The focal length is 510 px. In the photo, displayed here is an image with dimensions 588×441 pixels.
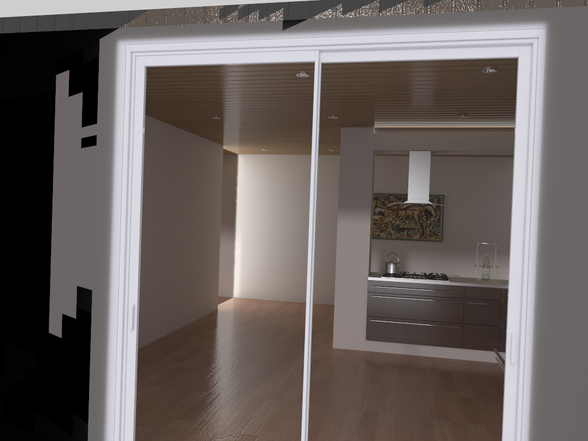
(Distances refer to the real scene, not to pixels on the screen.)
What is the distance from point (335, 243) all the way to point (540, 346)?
6.67 meters

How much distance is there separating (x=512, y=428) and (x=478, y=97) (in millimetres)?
2835

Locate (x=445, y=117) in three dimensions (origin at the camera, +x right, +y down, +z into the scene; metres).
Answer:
(1.60, -1.09, 5.36)

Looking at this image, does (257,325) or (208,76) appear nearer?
(208,76)

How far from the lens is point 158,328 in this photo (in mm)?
6353

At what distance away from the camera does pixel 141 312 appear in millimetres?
5930

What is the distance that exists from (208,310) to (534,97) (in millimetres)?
6345

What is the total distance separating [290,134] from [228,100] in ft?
6.93

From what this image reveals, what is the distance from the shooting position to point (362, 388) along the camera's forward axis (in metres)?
4.82

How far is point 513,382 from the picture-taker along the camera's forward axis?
2.62m

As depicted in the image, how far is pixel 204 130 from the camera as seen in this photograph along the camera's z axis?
680 cm

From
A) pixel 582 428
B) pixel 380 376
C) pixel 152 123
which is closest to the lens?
pixel 582 428

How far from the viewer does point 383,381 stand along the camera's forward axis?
5.05 meters

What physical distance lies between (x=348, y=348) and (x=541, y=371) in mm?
3793

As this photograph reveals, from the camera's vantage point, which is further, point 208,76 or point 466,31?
point 208,76

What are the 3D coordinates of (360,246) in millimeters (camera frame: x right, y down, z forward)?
(803, 309, 6163)

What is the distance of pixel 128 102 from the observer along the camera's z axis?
302 cm

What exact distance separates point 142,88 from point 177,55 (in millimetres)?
292

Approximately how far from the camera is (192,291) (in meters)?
7.34

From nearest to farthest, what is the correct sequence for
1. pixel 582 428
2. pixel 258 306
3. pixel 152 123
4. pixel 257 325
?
pixel 582 428 < pixel 152 123 < pixel 257 325 < pixel 258 306

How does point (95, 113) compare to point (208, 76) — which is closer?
point (95, 113)

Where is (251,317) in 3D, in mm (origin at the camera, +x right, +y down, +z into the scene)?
(-650, 1498, 7840)

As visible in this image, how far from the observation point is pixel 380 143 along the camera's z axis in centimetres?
610
